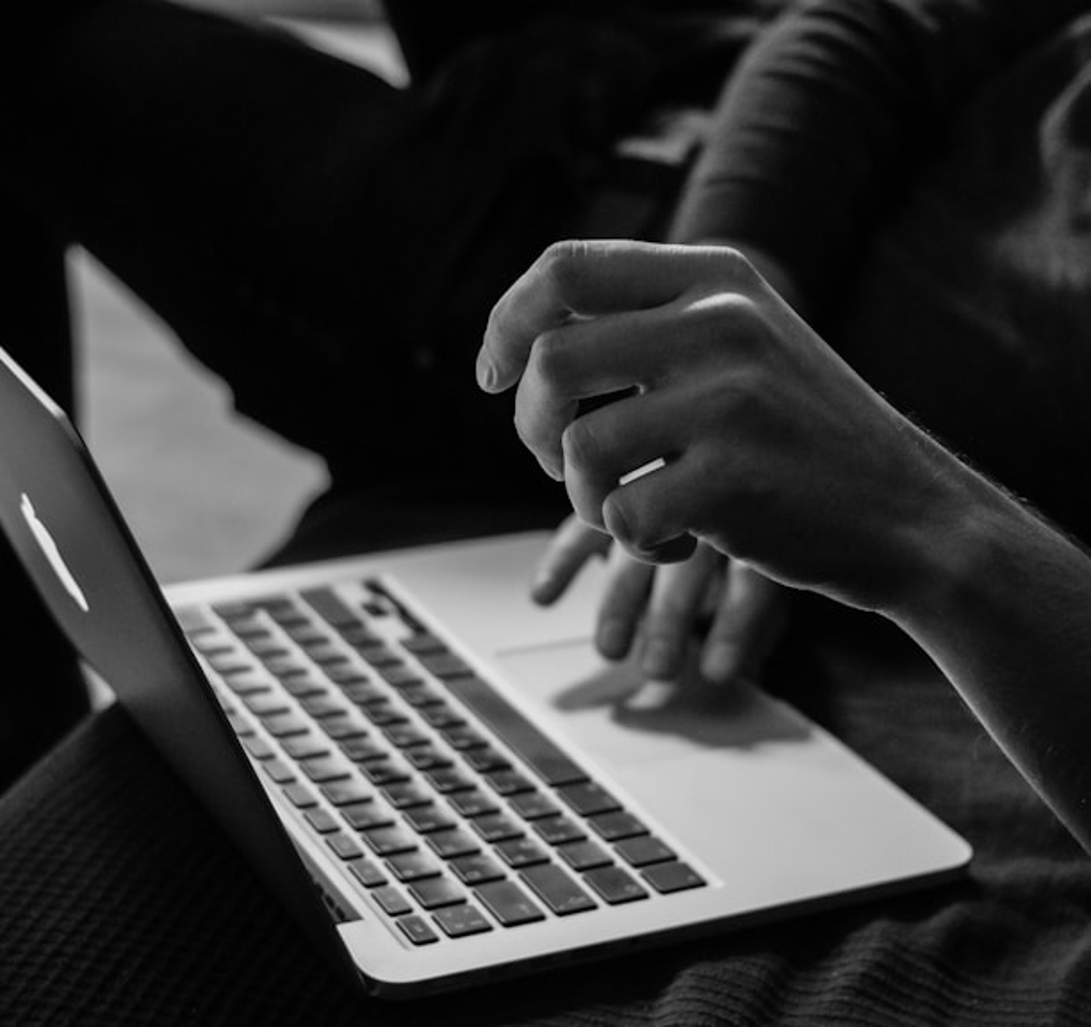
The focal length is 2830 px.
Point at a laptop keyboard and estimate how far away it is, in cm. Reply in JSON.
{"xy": [419, 767], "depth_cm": 120.7}
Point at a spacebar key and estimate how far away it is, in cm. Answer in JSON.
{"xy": [516, 731], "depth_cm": 124.6}
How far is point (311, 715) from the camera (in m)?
1.254
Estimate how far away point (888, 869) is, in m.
1.160
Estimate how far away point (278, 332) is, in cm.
161.0
